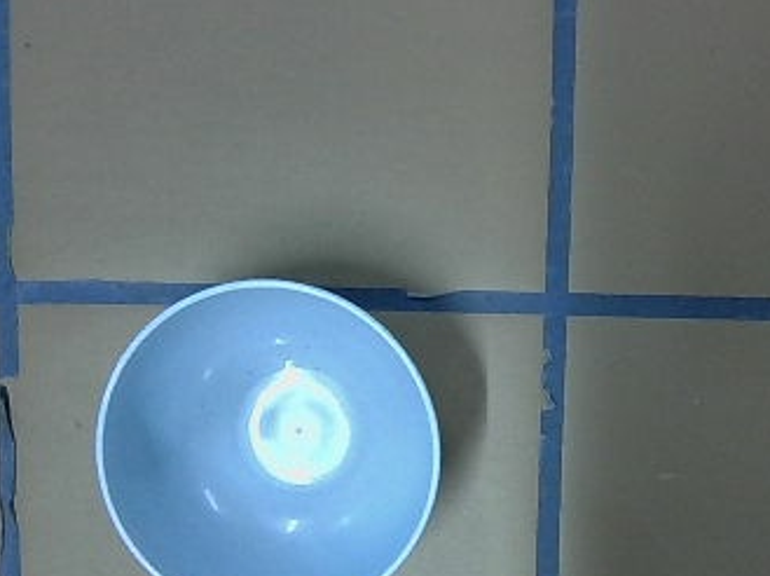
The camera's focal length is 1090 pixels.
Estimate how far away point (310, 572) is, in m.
0.46
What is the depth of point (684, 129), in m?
0.46
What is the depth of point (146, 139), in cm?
47.0
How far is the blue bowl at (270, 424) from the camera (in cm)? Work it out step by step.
Real size ≈ 13.6 cm
Opposite edges: (97, 451), (438, 451)
Size in pixels = 438 − 97 = 341 px
Distance = focal length × real size / size in pixels = 1090 × 13.6 / 341 = 43.5 cm
